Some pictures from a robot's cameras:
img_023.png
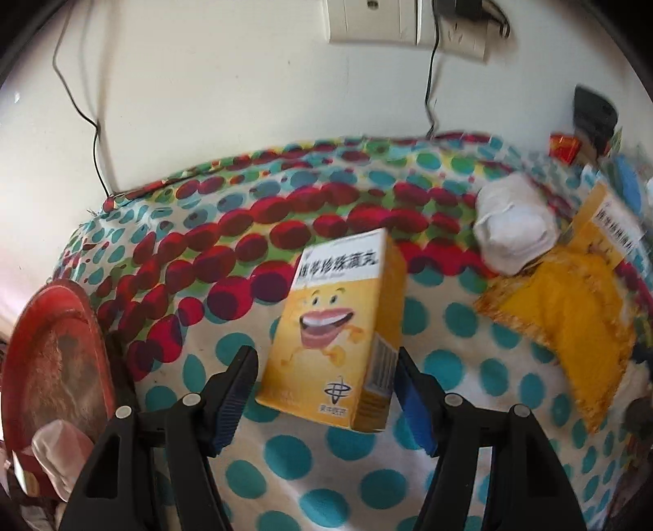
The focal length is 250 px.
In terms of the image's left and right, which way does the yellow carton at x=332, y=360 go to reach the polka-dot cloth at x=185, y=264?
left
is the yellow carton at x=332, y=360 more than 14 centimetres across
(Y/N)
N
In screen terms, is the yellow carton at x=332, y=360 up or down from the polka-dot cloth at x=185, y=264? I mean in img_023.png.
down
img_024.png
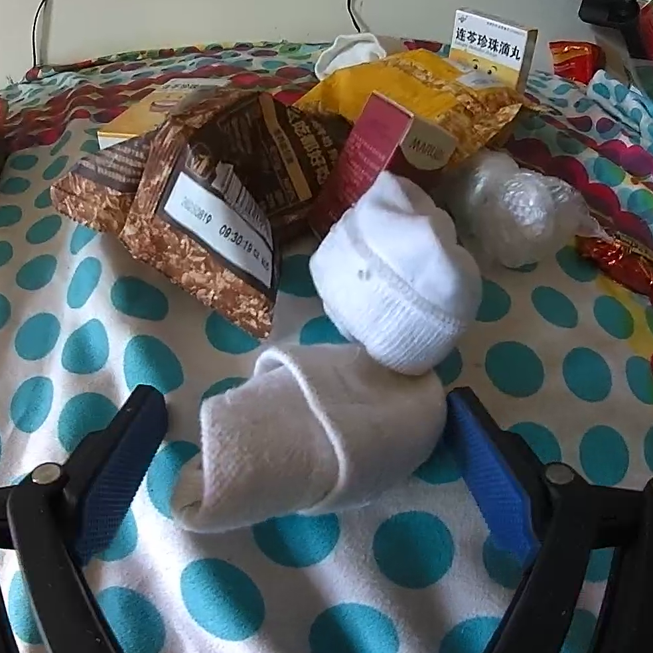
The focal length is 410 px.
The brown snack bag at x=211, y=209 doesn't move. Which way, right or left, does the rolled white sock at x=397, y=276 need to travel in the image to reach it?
left
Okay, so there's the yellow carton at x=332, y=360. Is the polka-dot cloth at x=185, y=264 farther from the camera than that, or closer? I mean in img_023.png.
farther
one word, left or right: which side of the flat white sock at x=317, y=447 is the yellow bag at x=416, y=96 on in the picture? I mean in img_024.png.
right
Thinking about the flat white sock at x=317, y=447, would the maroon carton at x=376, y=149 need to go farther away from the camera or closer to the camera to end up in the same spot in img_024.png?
closer
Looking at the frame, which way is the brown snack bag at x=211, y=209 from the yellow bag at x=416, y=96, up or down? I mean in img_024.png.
down
